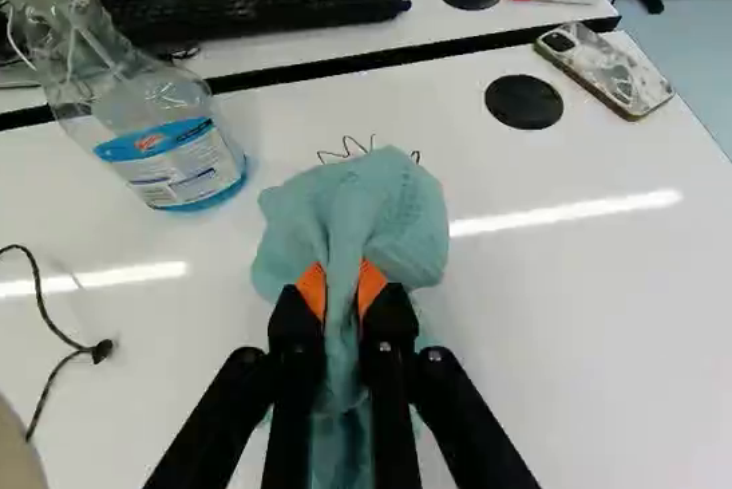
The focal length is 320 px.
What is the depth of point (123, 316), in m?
0.300
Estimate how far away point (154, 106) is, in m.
0.238
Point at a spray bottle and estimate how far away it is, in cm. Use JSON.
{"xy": [141, 113], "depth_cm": 23.5}
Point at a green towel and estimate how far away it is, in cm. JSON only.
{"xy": [375, 206], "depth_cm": 15.3}
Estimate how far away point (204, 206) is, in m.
0.344
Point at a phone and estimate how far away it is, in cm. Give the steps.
Location: (622, 79)
Edges: (558, 28), (659, 106)
Size in the image = sqrt((659 - 558)**2 + (106 - 28)**2) = 128 px
Physical size ~ 15.9 cm
Depth = focal length * physical size / size in the image = 320 * 15.9 / 128 = 39.8 cm
